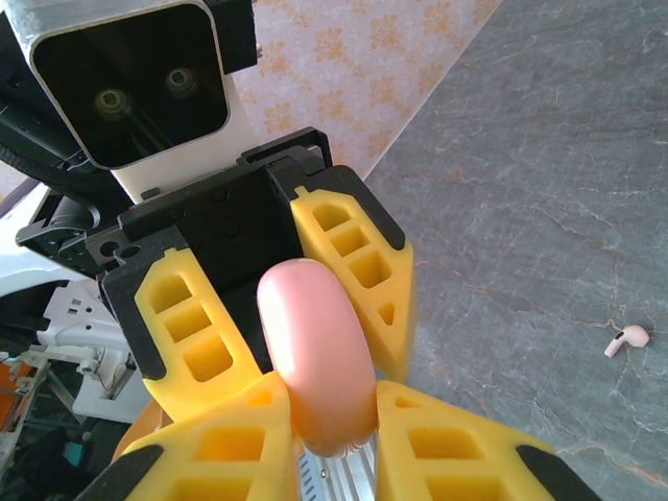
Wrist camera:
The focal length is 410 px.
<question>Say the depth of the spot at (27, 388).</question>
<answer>Maybe 3.208 m.</answer>
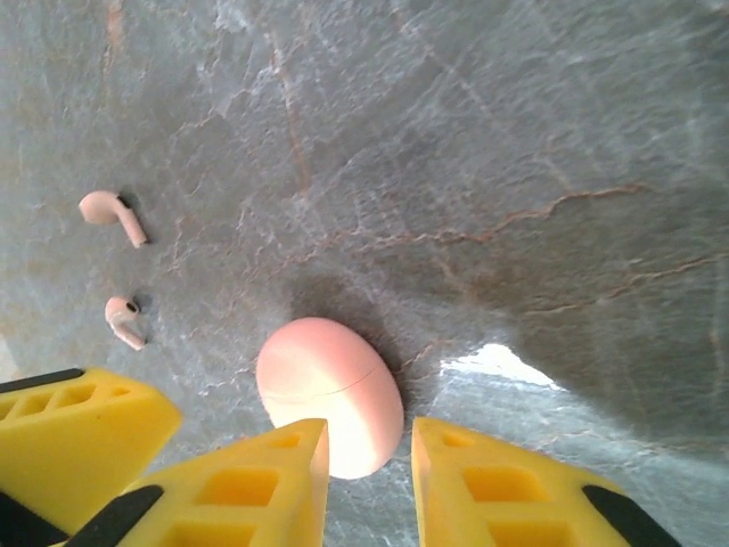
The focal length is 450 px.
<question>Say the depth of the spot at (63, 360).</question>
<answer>Maybe 0.393 m.</answer>
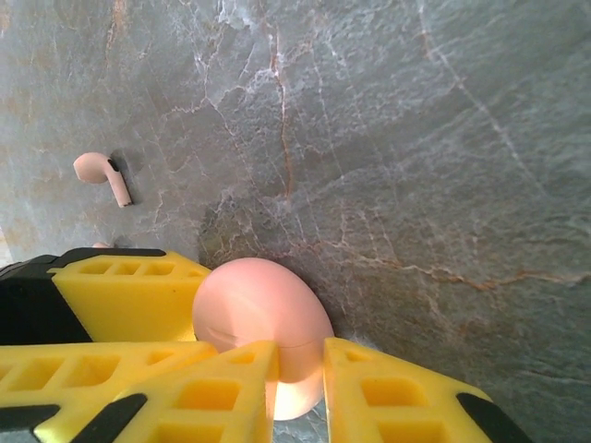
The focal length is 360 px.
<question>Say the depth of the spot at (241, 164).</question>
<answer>Maybe 0.112 m.</answer>
